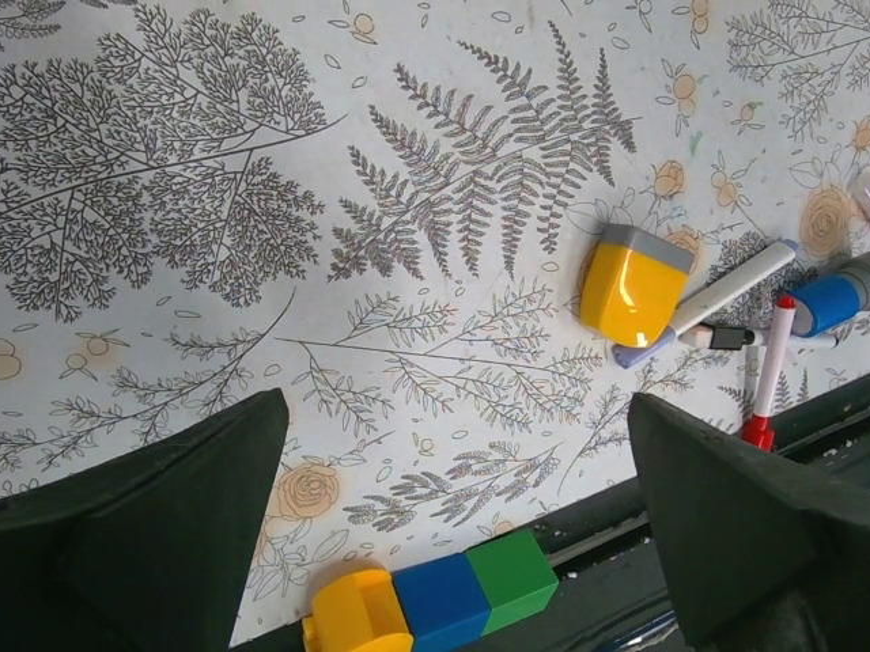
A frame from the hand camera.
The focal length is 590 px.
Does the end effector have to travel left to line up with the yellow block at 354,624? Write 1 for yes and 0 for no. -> 1
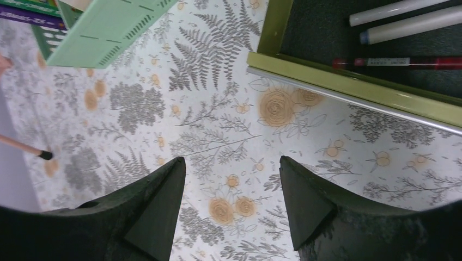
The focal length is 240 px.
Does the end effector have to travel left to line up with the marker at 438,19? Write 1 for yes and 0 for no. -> 0
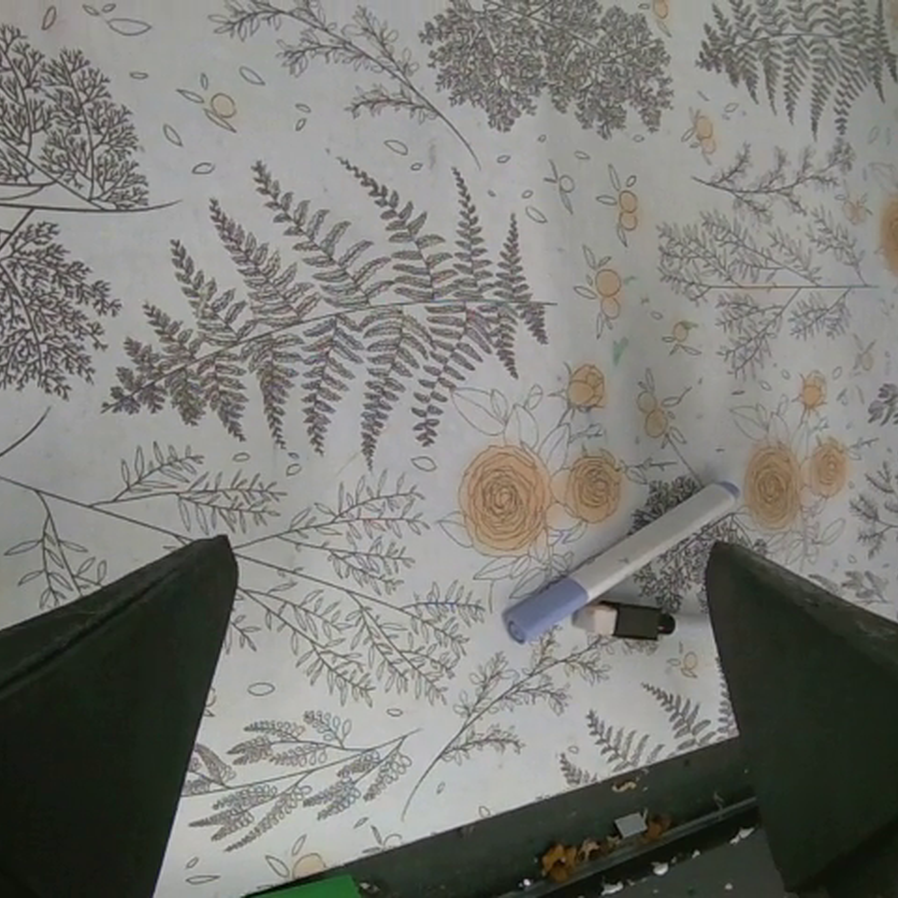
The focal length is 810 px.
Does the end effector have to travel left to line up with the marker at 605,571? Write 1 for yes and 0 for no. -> 0
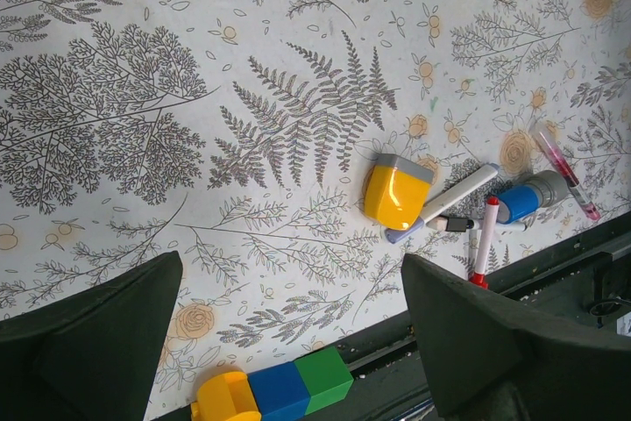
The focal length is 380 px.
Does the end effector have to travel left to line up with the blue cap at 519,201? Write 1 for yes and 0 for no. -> 0
